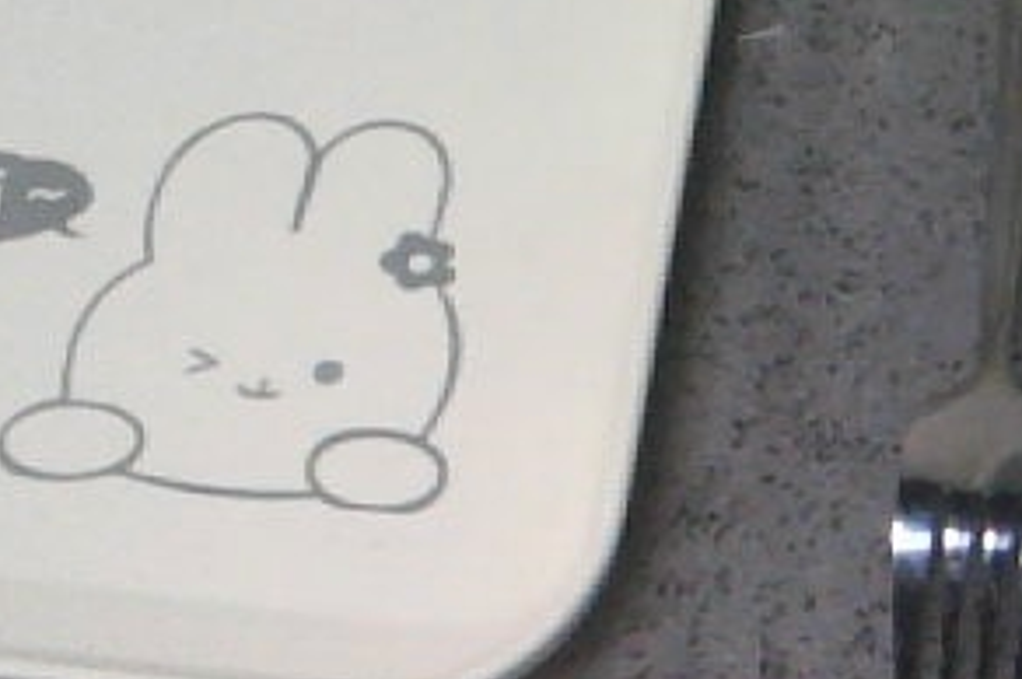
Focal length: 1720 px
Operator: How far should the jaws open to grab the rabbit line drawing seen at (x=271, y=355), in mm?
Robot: about 57 mm
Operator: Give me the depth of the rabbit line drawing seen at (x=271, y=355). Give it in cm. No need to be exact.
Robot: about 27 cm
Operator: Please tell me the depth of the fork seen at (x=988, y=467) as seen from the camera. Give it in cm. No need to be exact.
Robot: about 25 cm
